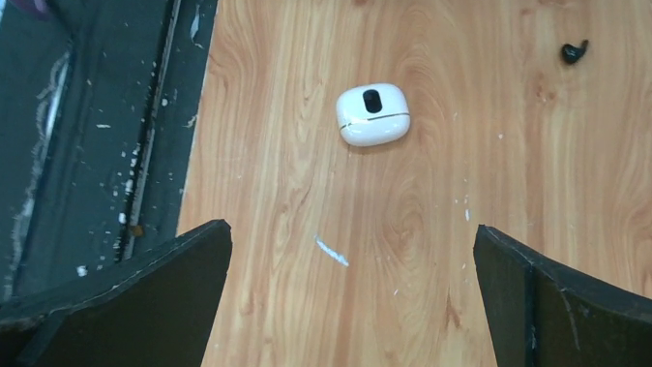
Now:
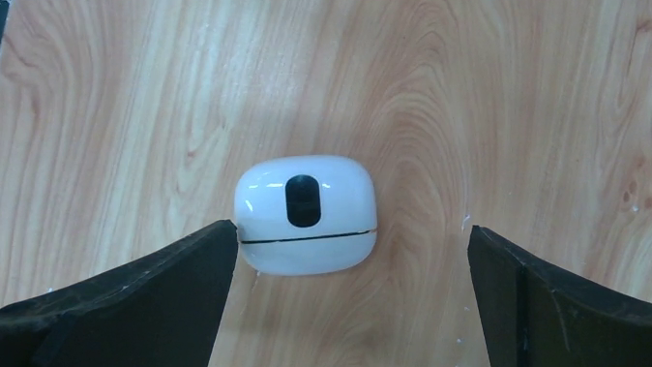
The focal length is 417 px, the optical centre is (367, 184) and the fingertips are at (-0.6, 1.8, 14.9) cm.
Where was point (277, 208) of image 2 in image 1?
[360, 105]
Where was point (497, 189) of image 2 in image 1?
[468, 98]
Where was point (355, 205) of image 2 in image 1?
[397, 101]
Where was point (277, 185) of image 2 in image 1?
[358, 95]
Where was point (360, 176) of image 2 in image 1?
[397, 90]
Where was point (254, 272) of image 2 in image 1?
[348, 153]
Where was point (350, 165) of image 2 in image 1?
[391, 86]
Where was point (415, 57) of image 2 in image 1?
[412, 40]
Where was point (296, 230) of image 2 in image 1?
[371, 115]
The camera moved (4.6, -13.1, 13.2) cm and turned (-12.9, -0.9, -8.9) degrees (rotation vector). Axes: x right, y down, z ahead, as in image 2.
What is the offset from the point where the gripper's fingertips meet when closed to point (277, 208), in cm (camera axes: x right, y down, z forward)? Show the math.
In image 1: (360, 105)
Lens distortion: small
With the camera's turn undone = (360, 105) rotated by (12.9, 0.9, 8.9) degrees = (387, 2)
Parallax in y = 2 - 208 = -206 px
Pixels from centre = 2 - 184 = -182 px
Depth = (focal length * move down - pixels from centre * move ahead) / parallax = (417 * (-13.1) - (-182) * 13.2) / (-206) = (-5462.7 - (-2402.4)) / (-206) = -3060.3 / (-206) = 14.9 cm
Right of the camera = (x - centre x) * depth / focal length = (277 - 367) * 14.9 / 417 = -3.2 cm
Down from the camera = (y - centre y) * depth / focal length = (208 - 184) * 14.9 / 417 = 0.9 cm
Offset = (right, down, depth) - fingertips = (-3.2, 0.9, 14.9) - (-0.6, 1.8, 14.9) = (-2.6, -0.9, 0.0) cm
Is that point where the fingertips would close? maybe
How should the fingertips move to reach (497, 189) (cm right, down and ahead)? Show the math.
In image 1: (468, 98)
Lens distortion: small
With the camera's turn undone = (468, 98) rotated by (12.9, 0.9, 8.9) degrees = (503, 12)
Parallax in y = 12 - 189 = -177 px
Pixels from centre = 12 - 184 = -172 px
Depth = (focal length * move down - pixels from centre * move ahead) / parallax = (417 * (-13.1) - (-172) * 13.2) / (-177) = (-5462.7 - (-2270.4)) / (-177) = -3192.3 / (-177) = 18.0 cm
Right of the camera = (x - centre x) * depth / focal length = (497 - 367) * 18.0 / 417 = 5.6 cm
Down from the camera = (y - centre y) * depth / focal length = (189 - 184) * 18.0 / 417 = 0.2 cm
Offset = (right, down, depth) - fingertips = (5.6, 0.2, 18.0) - (-0.6, 1.8, 14.9) = (6.2, -1.6, 3.1) cm
Is that point where the fingertips would close? no
